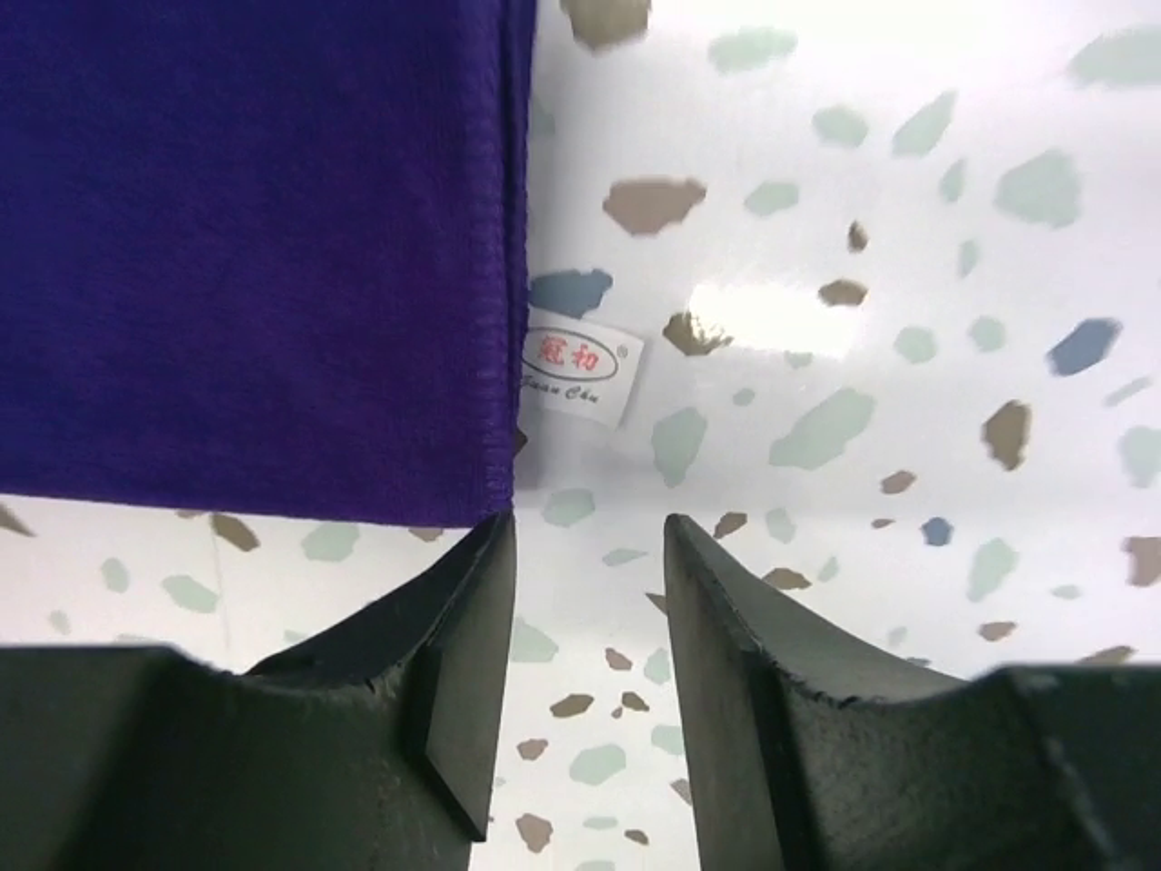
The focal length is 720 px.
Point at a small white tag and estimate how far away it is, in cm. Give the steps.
Location: (577, 362)
Opposite edges: (566, 412), (588, 322)
Size in the image = √((588 − 566)² + (412 − 322)²) = 93 px
Physical size ≈ 2.2 cm
Distance from the camera = focal length × physical size ÷ size in the image = 720 × 2.2 ÷ 93 = 17.0 cm
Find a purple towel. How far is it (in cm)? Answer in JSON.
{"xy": [263, 273], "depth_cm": 15.2}
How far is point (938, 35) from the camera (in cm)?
13.6
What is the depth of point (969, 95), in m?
0.141
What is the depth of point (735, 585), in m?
0.103
